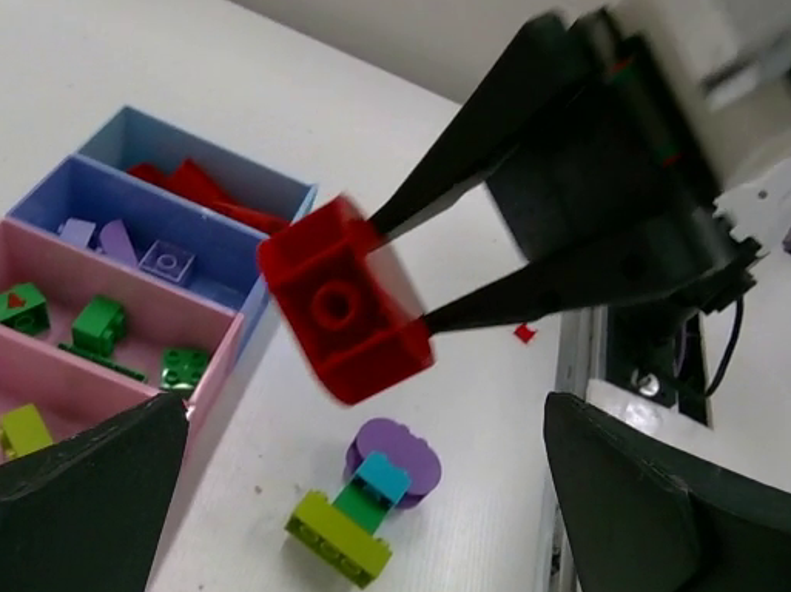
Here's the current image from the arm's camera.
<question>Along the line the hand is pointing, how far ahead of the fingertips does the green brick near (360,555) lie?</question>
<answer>Roughly 0.044m.</answer>
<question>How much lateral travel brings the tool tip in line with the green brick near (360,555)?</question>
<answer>0.008m to the left.</answer>
